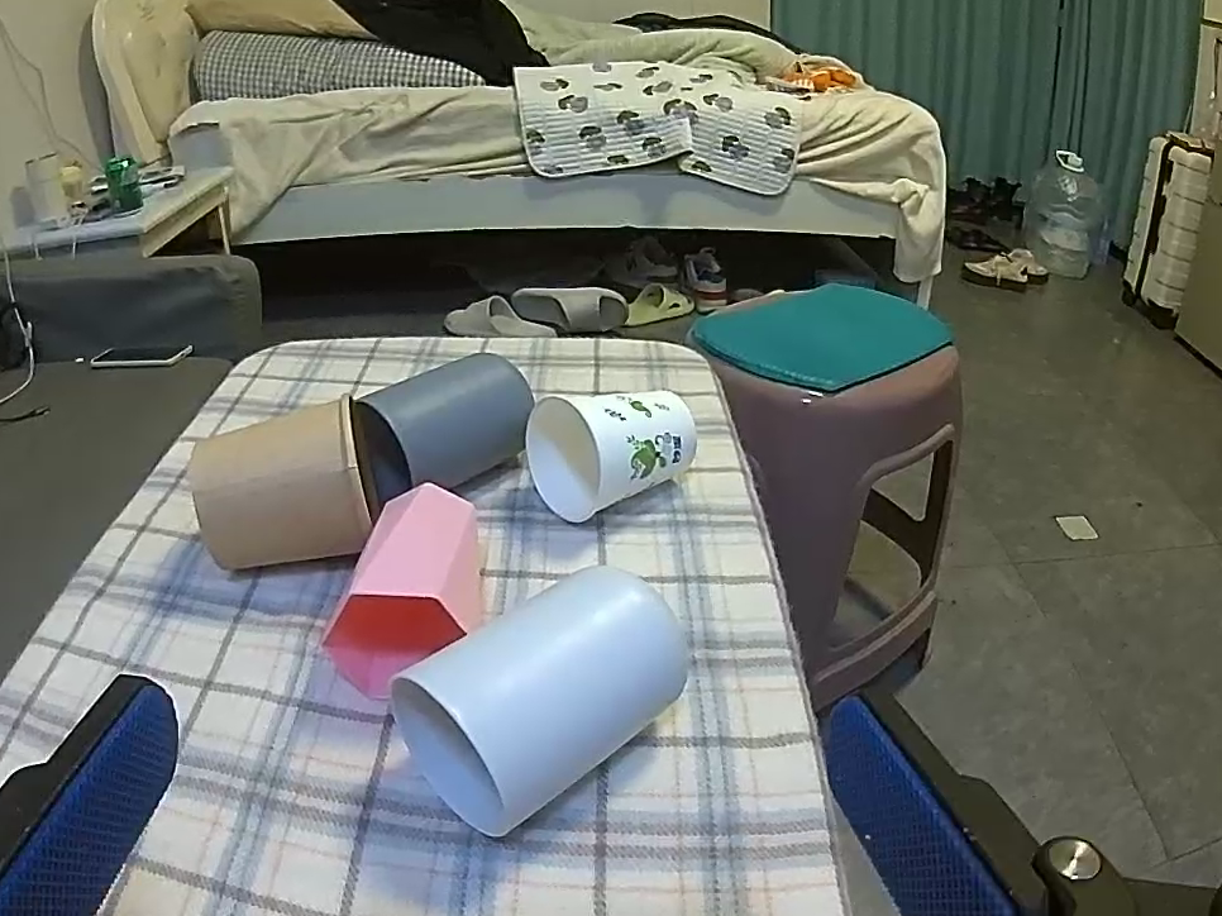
Prompt: where is the teal cushion at (833, 338) relative to the white cup at (593, 447) in camera left/right, up/down, forward/back terms?
1) left by 28.9 centimetres / up by 11.8 centimetres / forward by 33.7 centimetres
2) right by 28.9 centimetres / up by 11.8 centimetres / forward by 33.7 centimetres
3) right by 28.9 centimetres / down by 11.8 centimetres / forward by 33.7 centimetres
4) left by 28.9 centimetres / down by 11.8 centimetres / forward by 33.7 centimetres
Response: 2

Prompt: The white cup at (593, 447) is the destination. Which way should the tan cup at (285, 492) be pushed: left or right?
1) left
2) right
Response: 2

Prompt: For reaching the tan cup at (285, 492), does the teal cushion at (833, 338) go up or down in the picture?
1) down
2) up
Response: 1

Prompt: To reach where the tan cup at (285, 492) sits, must the teal cushion at (833, 338) move closer to the camera or farther from the camera?
1) farther
2) closer
Response: 2

